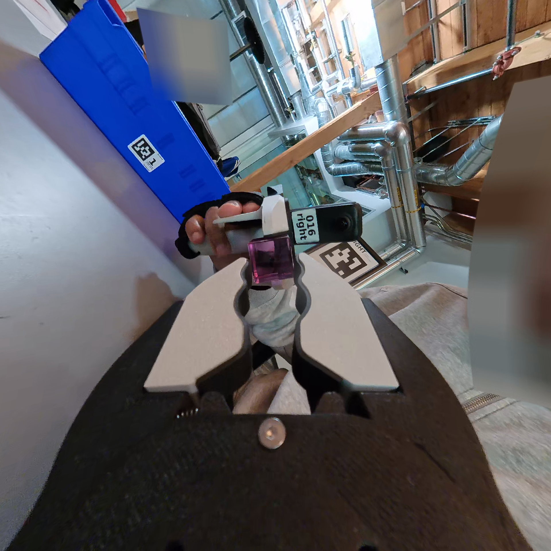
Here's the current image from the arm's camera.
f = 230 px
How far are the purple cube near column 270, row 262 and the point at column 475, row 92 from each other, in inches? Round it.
Approximately 141in

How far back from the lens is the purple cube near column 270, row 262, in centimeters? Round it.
Approximately 14cm

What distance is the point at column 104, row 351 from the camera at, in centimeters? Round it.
Approximately 13cm

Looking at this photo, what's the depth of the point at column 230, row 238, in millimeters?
Approximately 228mm

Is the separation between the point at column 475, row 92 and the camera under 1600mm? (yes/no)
No

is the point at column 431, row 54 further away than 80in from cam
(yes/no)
Yes

